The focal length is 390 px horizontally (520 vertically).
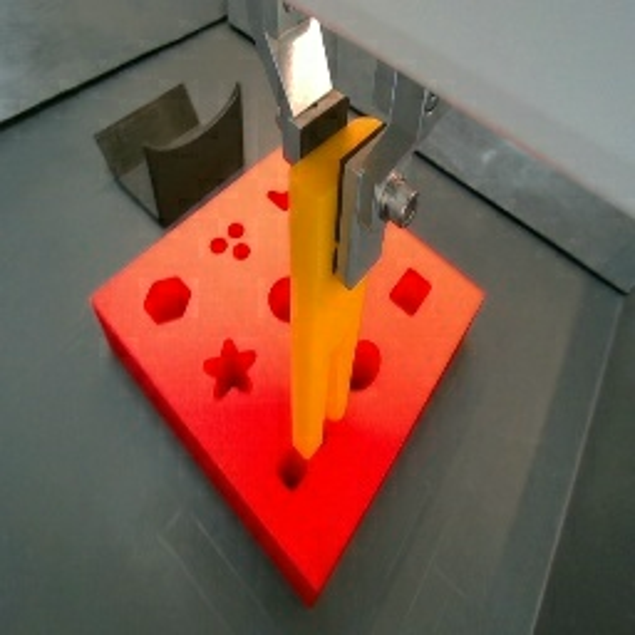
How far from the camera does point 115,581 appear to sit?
0.25 meters

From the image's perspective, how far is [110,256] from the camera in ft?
1.25

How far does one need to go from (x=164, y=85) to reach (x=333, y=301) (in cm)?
48.0

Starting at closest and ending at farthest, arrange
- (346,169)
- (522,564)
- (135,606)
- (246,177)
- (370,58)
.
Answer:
(346,169)
(135,606)
(522,564)
(246,177)
(370,58)

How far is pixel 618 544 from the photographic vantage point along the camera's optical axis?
247mm

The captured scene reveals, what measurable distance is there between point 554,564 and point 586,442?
9.3cm

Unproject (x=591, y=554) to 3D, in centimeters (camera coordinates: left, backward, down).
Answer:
(-19.0, -26.0, 11.9)

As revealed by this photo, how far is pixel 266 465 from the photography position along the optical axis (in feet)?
0.81

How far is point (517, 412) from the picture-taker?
13.32 inches

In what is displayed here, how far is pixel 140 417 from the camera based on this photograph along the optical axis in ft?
1.00

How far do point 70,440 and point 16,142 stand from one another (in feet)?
1.03

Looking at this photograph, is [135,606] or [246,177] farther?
[246,177]

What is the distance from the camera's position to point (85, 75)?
1.656ft

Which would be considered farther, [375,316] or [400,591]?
[375,316]

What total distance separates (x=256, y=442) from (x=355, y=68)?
42.9cm

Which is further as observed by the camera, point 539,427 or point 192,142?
point 192,142

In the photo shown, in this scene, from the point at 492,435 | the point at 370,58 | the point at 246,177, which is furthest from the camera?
the point at 370,58

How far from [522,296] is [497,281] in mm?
27

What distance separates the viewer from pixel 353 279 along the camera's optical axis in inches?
5.61

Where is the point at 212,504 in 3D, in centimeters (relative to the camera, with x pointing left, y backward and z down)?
(7.1, -28.1, 10.0)

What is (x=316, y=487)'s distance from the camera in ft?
0.80

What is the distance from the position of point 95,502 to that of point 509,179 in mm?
482

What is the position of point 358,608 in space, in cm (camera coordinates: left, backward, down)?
(-3.2, -25.9, 14.5)
